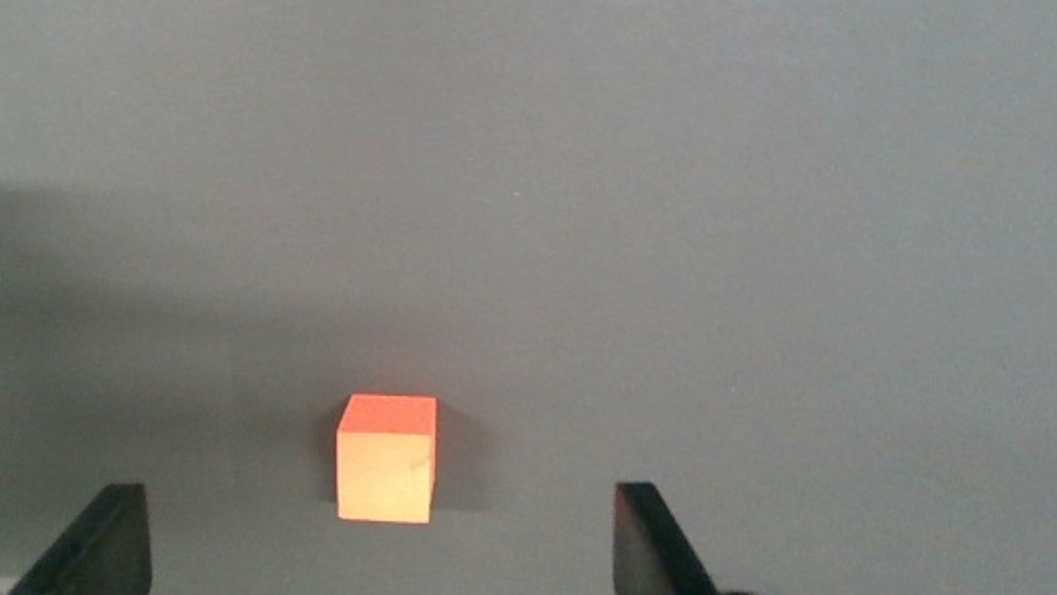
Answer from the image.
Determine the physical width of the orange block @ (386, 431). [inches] 2.5 in
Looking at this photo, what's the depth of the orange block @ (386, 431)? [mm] 513 mm
